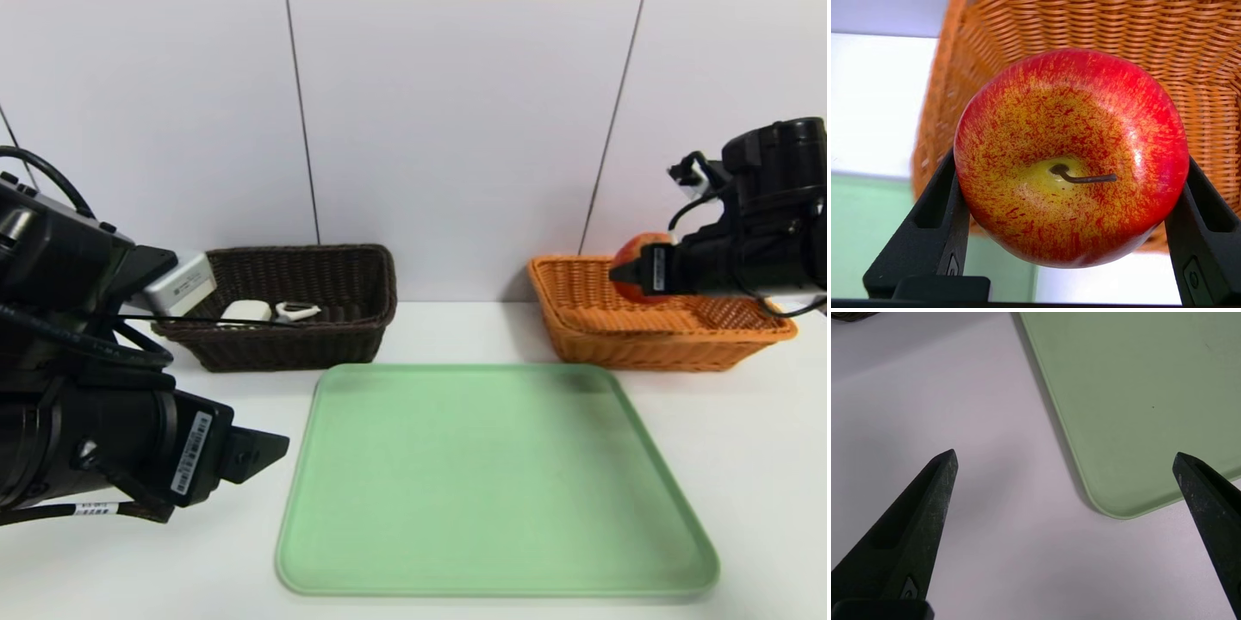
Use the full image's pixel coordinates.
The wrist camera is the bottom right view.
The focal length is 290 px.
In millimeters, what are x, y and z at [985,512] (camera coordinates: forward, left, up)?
(269, 47, -43)

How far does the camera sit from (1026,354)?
280 millimetres

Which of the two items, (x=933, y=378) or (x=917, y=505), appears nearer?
(x=917, y=505)

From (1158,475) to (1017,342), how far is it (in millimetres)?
184

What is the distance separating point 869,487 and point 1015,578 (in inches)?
6.30

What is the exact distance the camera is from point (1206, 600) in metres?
0.256

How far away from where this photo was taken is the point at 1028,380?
0.910ft

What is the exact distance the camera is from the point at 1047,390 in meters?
0.276

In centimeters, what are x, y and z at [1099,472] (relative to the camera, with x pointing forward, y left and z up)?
(26.7, -5.8, -0.6)

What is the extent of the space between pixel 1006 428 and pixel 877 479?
12.9 cm

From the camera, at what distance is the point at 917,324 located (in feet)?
0.935

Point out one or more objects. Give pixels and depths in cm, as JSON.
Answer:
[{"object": "green tray", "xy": [1182, 395], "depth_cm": 27.0}]

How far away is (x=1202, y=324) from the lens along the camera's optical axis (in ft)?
0.899

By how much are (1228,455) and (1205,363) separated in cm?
8.9

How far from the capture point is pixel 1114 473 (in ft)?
0.873

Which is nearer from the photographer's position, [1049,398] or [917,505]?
[917,505]

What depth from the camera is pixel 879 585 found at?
0.213 feet

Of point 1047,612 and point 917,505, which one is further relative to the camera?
point 1047,612
